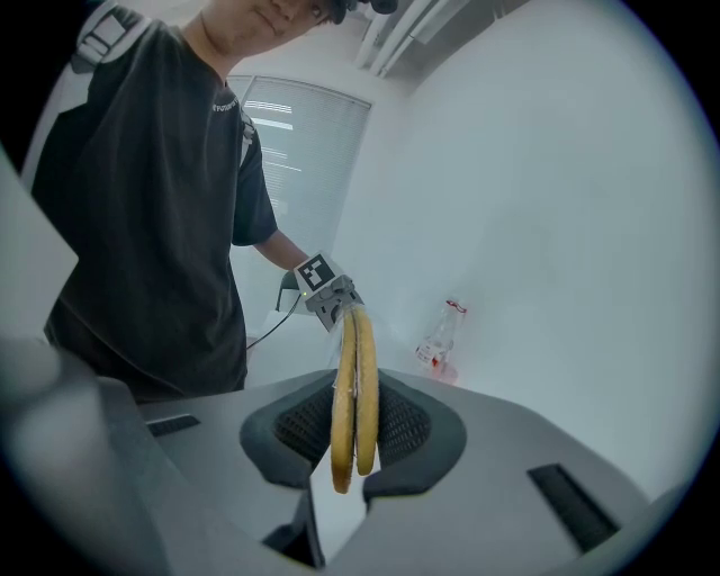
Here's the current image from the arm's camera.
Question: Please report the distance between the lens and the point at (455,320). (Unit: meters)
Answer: The depth is 0.49 m.

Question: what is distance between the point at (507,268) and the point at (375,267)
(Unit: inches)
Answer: About 29 in.

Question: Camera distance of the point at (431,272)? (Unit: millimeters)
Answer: Its depth is about 638 mm.

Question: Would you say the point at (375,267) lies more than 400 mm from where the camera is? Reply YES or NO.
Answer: YES

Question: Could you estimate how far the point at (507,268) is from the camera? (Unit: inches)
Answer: About 14 in from the camera.

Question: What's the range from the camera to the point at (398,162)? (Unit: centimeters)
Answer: Roughly 93 cm from the viewpoint.

